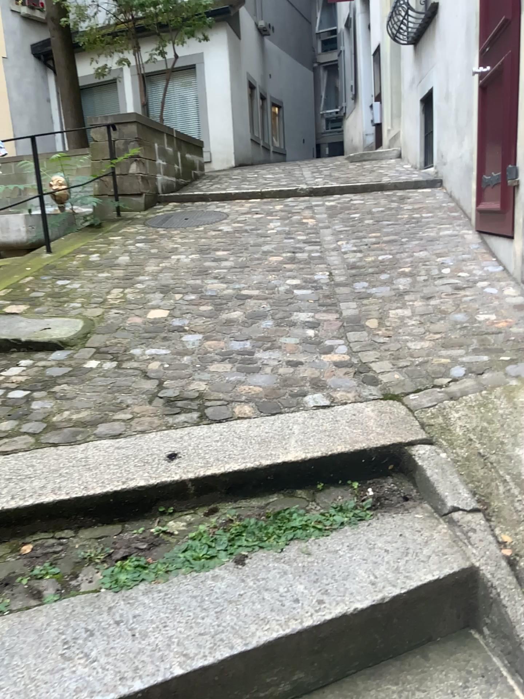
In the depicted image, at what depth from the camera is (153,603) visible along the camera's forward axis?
1.25 m

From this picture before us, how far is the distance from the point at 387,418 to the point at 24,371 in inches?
58.8

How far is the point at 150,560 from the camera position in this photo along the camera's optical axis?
141 centimetres

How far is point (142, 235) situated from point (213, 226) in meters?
0.56

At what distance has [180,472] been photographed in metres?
1.65

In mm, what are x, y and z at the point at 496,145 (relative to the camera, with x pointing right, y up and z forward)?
(1373, 1147, 3373)

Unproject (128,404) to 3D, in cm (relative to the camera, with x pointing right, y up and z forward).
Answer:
(-47, -22, 206)

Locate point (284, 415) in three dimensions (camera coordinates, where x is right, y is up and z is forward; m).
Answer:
(0.08, -0.25, 1.97)

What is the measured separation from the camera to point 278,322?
2.77m

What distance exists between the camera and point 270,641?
1.16 meters

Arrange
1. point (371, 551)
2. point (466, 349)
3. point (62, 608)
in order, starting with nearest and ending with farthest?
point (62, 608) < point (371, 551) < point (466, 349)

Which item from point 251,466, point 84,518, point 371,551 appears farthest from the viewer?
point 251,466

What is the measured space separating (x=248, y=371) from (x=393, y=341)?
0.65 metres

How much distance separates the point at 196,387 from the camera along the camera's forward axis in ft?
7.15

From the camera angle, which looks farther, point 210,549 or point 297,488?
point 297,488

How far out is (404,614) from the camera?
1.31m

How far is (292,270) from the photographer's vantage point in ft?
11.4

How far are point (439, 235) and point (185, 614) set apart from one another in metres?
3.22

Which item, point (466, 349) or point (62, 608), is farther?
point (466, 349)

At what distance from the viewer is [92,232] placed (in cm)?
474

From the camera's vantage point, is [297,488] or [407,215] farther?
[407,215]

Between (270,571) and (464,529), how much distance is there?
50 centimetres

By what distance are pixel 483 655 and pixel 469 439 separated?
25.4 inches
